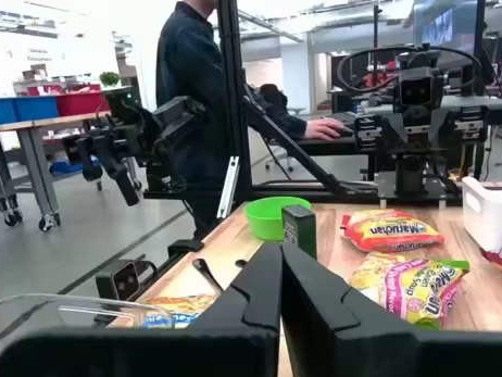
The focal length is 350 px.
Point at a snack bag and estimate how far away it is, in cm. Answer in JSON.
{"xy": [411, 286], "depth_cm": 36.5}
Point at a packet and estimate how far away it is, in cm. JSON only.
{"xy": [381, 229], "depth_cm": 53.3}
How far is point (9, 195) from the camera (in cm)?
331.1
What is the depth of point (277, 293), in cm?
7.1
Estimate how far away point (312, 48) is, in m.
4.286
